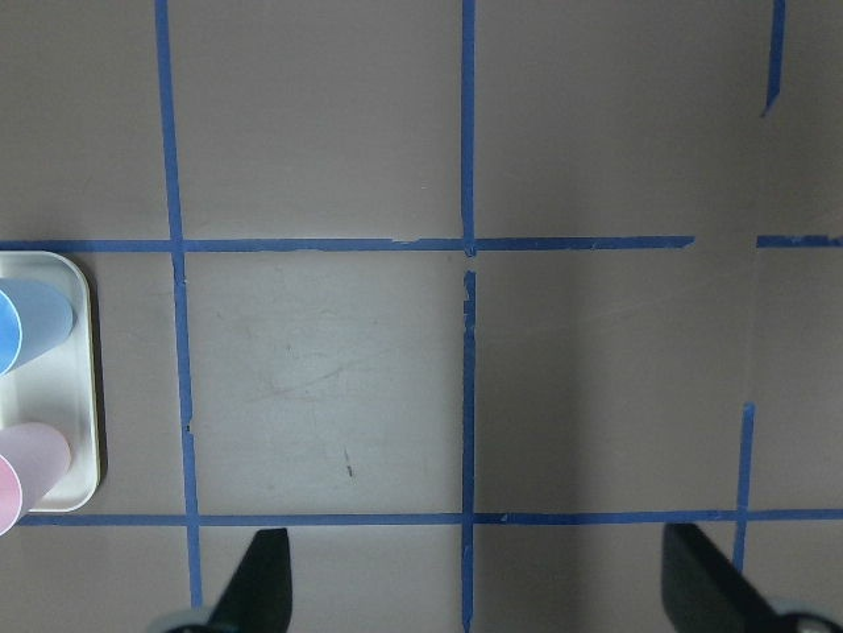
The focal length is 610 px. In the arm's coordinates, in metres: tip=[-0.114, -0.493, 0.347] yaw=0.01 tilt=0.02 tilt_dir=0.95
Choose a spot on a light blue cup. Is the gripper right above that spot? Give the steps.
Light blue cup: pixel (36, 315)
Going straight down, the gripper lands at: (438, 346)
Gap right in the image: about -0.295 m
Gap up in the image: about 0.037 m
Image right, in the arm's axes = (cos(yaw), sin(yaw)) = (cos(0.01), sin(0.01)) = (1.000, 0.010)
Image up, in the arm's axes = (-sin(yaw), cos(yaw)) = (-0.010, 1.000)
Move = gap right * image right + gap up * image up = -0.295 * (1.000, 0.010) + 0.037 * (-0.010, 1.000) = (-0.295, 0.034) m
Target = tip + move = (-0.114, -0.493) + (-0.295, 0.034) = (-0.409, -0.459) m
Length of the move = sqrt((-0.295)^2 + 0.034^2) = 0.297 m
Lined up (within 0.02 m)? 0.297 >= 0.02, so no
